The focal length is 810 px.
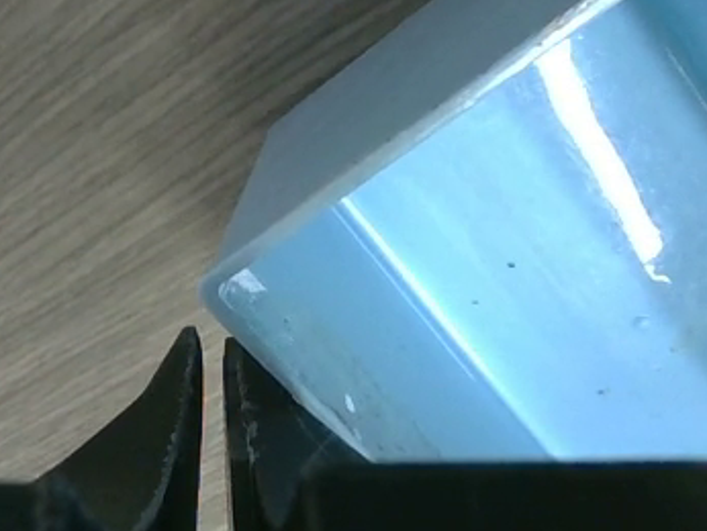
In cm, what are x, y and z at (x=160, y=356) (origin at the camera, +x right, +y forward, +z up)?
(-4.5, 18.5, -2.1)

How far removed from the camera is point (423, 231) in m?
0.17

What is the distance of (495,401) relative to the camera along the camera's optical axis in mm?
183

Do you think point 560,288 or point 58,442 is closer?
point 560,288

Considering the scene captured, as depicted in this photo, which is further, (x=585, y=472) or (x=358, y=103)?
(x=358, y=103)

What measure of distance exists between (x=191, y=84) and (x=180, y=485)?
99 millimetres

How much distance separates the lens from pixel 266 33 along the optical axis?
0.507ft

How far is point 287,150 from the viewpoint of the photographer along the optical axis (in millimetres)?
134

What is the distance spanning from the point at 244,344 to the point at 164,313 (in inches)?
2.83

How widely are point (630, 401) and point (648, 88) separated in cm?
6.9

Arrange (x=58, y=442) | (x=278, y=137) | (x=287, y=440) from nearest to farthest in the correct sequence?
1. (x=287, y=440)
2. (x=278, y=137)
3. (x=58, y=442)

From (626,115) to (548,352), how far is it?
5.2 cm

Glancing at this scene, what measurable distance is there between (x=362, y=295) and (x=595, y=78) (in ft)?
0.19

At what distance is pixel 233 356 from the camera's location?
0.406ft

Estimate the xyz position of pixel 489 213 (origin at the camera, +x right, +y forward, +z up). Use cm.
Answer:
(2.6, 16.4, 1.0)

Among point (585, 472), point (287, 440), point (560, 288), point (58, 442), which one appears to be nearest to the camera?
point (585, 472)

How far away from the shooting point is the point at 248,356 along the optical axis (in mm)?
121

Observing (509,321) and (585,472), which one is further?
(509,321)

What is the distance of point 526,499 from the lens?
0.04 m

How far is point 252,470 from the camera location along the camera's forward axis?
8.3 cm

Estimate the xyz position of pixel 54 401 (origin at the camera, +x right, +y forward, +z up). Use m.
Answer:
(-0.073, 0.189, -0.033)

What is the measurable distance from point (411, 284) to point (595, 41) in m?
0.06

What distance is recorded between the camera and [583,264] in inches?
6.70
